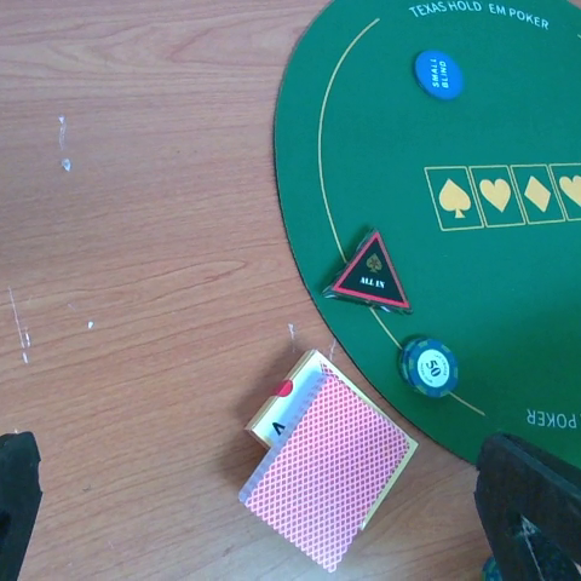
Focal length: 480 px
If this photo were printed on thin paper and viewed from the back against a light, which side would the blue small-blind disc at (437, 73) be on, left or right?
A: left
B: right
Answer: A
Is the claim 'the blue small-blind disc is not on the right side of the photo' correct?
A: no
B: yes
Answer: A
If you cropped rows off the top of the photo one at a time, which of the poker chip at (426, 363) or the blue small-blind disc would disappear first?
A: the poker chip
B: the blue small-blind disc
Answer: B
